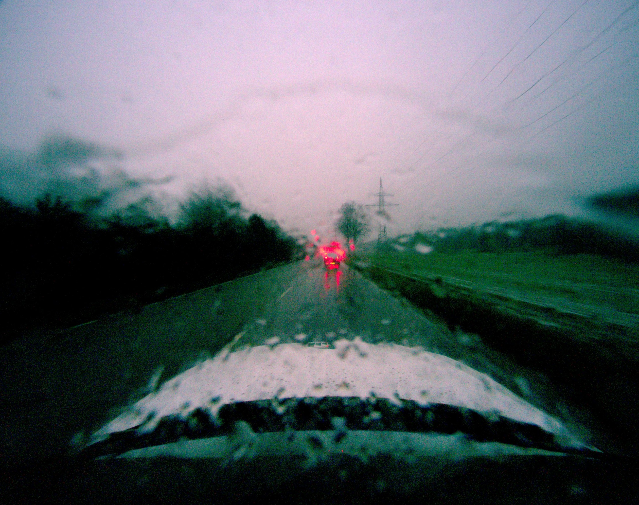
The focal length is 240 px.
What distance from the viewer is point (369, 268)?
20363mm

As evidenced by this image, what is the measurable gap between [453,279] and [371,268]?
10702mm

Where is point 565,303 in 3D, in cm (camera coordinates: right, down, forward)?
(1348, 290, 1337)

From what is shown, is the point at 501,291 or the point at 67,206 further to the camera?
the point at 501,291

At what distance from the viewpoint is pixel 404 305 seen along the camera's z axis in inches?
275

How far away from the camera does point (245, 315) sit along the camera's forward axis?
605cm

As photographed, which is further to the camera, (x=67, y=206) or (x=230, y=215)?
(x=230, y=215)

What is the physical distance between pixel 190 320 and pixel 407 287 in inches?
298

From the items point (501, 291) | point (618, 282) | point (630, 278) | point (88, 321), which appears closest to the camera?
point (88, 321)

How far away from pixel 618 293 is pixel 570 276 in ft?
38.8

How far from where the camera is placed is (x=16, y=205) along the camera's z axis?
8283mm

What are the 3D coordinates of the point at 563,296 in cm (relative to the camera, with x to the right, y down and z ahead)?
(1547, 286, 1546)

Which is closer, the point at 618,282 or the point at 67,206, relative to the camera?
the point at 67,206

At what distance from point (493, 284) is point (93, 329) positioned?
25.0m

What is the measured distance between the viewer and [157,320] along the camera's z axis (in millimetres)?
5746

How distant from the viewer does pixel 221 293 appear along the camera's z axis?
9.46 m

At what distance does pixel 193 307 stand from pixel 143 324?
1.76 m

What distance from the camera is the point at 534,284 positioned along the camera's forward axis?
2006 centimetres

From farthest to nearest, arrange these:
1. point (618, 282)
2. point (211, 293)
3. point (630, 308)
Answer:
point (618, 282) > point (630, 308) > point (211, 293)

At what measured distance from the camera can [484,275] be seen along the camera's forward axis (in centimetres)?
2798

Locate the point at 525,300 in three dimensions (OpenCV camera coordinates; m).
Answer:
(12.19, 2.95, 14.48)

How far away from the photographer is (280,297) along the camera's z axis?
26.8ft

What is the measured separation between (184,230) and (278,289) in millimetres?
14535
